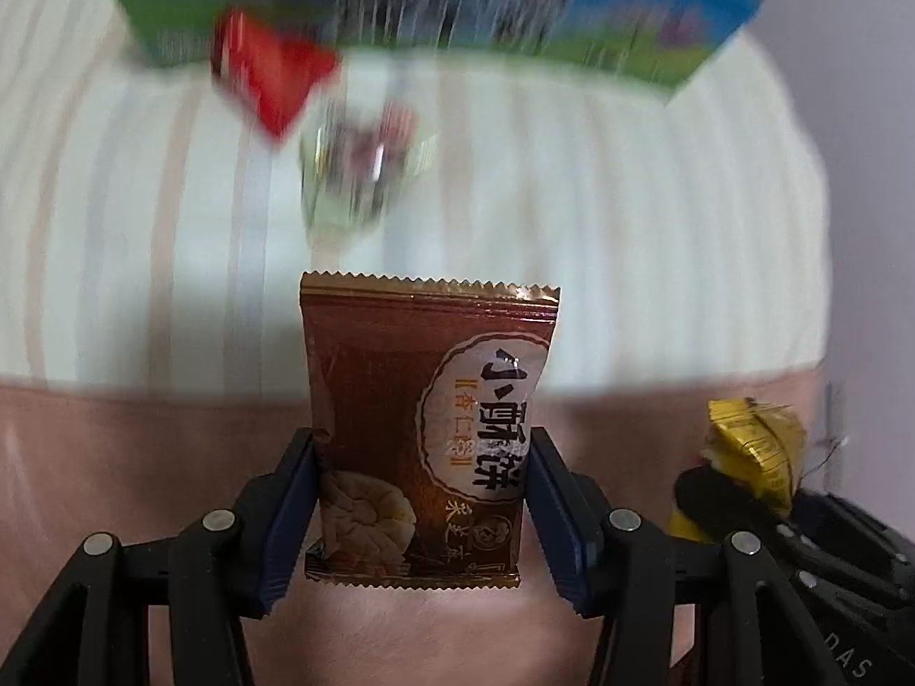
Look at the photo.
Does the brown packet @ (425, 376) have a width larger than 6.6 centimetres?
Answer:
no
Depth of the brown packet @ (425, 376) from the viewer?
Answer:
roughly 3.9 inches
